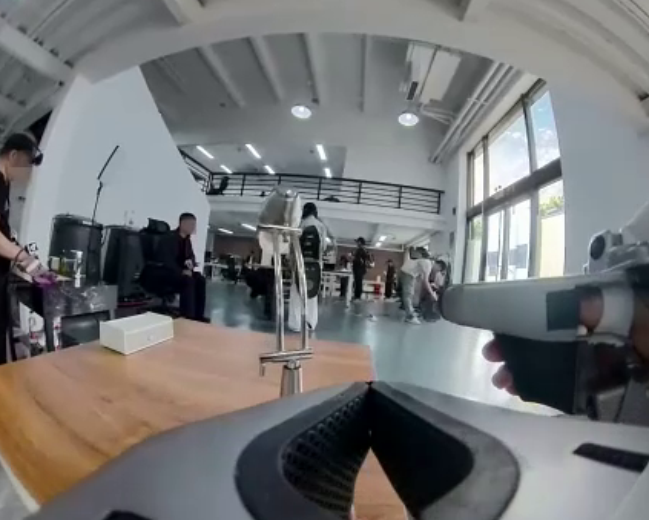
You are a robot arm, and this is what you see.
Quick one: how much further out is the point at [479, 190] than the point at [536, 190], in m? 2.10 m.
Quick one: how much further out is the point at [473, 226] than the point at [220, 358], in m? 4.41 m.
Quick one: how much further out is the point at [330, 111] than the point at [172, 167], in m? 2.70 m.
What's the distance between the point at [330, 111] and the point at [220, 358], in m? 7.73 m.
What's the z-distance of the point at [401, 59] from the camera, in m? 4.33 m.
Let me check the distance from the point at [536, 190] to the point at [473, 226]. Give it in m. 2.39 m.
